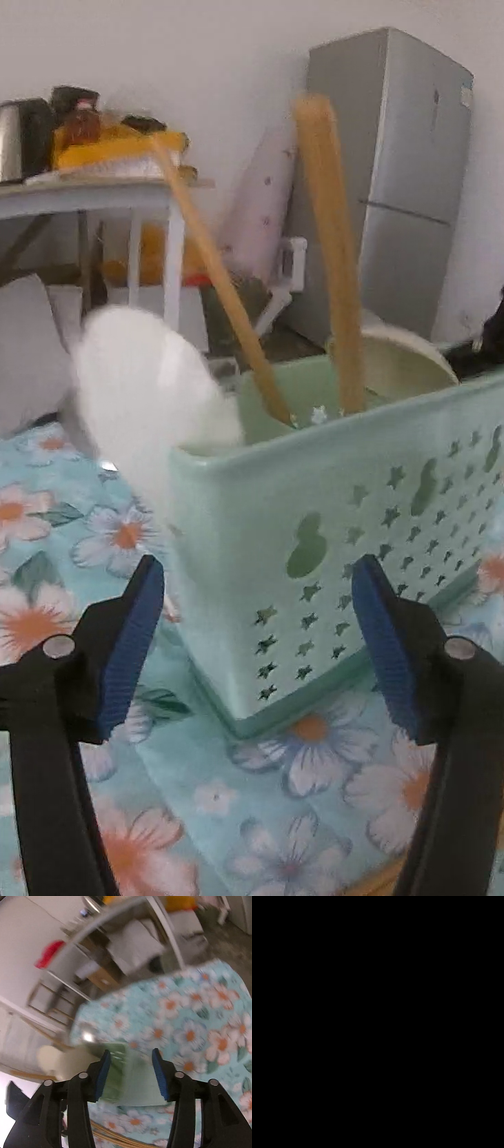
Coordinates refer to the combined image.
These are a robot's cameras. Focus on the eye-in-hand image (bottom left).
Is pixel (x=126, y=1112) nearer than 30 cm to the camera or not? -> Yes
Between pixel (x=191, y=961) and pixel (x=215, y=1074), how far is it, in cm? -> About 82.1 cm.
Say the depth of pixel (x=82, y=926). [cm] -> Approximately 48.1 cm.
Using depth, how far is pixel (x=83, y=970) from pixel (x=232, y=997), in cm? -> Roughly 116.9 cm in a straight line.
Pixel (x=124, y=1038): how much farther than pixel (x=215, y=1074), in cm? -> 13.8 cm.
